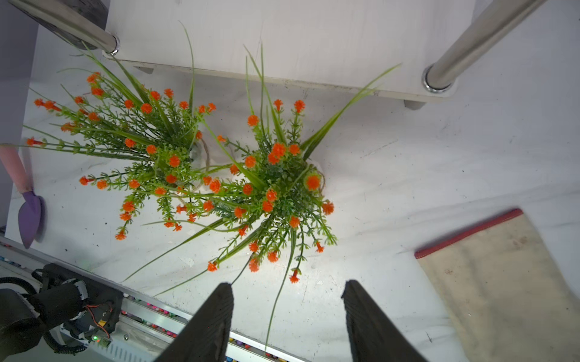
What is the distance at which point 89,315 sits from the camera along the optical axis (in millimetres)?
385

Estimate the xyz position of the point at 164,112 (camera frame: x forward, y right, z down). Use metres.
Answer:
(0.211, -0.127, -0.063)

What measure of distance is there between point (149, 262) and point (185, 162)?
0.278m

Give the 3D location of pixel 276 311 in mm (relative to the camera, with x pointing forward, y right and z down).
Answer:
(314, -16, 193)

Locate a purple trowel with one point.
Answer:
(28,216)

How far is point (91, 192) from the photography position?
40.8cm

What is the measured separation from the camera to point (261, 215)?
0.166 metres

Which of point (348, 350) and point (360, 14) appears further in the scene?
point (348, 350)

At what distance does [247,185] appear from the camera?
0.162 metres

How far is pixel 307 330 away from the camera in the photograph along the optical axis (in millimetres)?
303

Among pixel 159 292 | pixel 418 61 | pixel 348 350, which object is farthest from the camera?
pixel 159 292

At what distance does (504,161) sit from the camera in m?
0.256

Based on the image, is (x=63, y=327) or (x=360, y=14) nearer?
(x=360, y=14)

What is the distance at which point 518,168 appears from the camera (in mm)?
253

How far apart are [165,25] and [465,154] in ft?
1.493

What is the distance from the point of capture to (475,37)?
15.3cm

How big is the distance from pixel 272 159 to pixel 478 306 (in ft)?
1.014

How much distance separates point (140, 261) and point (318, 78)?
0.422 m
